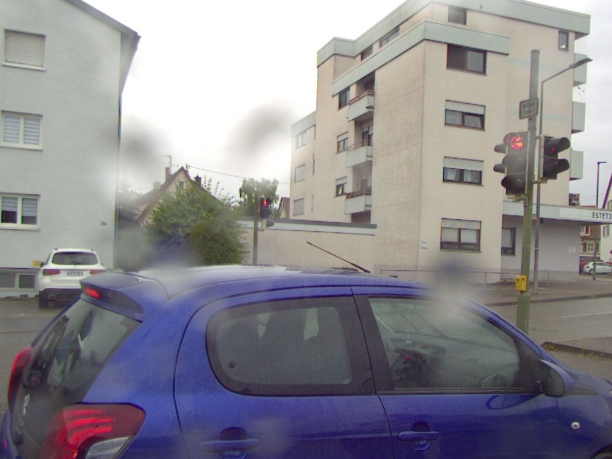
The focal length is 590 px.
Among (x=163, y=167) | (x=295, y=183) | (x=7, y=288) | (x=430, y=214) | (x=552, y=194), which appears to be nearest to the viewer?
(x=7, y=288)

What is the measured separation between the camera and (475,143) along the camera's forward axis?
1223 inches

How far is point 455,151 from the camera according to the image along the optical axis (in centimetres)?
3068

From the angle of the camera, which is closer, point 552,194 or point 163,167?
point 552,194

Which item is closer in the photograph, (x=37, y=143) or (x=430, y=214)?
(x=37, y=143)

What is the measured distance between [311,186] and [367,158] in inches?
308

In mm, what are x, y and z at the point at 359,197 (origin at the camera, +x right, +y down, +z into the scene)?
(3038, -1767, 34447)

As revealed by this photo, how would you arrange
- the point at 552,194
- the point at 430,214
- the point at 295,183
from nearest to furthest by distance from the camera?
1. the point at 430,214
2. the point at 552,194
3. the point at 295,183

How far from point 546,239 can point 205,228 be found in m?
24.9

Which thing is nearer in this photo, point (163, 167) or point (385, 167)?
point (385, 167)

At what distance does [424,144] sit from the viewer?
98.5 feet

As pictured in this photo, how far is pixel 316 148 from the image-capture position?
41.9 m

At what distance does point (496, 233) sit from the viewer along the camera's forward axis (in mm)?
31502

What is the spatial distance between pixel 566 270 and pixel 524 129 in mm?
30319

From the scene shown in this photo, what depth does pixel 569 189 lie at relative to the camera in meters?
36.1

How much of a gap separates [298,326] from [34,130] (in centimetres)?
1951

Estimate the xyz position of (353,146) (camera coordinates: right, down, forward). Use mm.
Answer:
(2756, -4671, 35347)

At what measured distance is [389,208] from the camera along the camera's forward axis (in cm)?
3216

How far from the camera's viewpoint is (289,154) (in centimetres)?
5248

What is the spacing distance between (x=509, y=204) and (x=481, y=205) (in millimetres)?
1962

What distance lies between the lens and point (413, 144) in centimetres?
3029

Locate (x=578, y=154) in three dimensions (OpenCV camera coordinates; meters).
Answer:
(16.21, -4.23, 36.19)

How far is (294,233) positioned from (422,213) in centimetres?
1164
